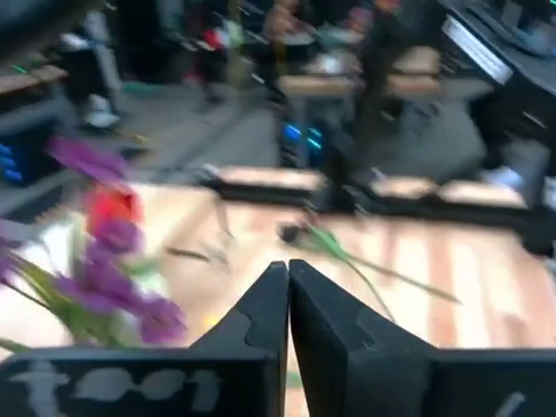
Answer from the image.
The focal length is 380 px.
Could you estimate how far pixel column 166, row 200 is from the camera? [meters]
0.603 meters
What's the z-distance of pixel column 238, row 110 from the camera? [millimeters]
4323 millimeters
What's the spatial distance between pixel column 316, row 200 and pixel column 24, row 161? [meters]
3.034 meters
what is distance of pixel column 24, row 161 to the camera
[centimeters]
293.0 centimeters
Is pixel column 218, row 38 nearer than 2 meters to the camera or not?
No
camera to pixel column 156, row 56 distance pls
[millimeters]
4808 millimeters
